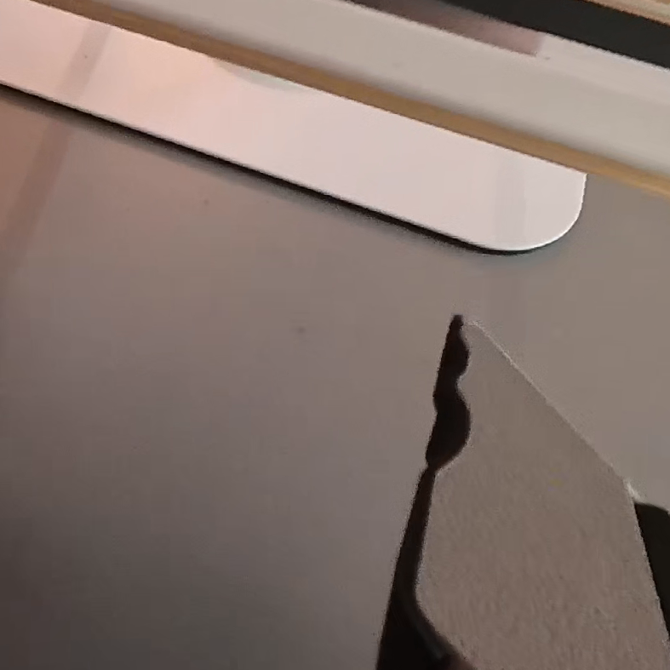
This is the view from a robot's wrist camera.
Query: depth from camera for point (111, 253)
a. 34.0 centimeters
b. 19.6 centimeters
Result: b
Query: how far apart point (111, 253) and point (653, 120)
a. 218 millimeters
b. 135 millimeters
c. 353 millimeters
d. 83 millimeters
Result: b
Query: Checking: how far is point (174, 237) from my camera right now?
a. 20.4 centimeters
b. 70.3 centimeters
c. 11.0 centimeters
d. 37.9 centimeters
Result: a
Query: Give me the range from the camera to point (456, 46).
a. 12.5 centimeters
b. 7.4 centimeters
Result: a
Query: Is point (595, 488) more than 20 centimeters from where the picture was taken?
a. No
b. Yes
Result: a
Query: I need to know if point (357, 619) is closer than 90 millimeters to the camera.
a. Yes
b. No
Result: b
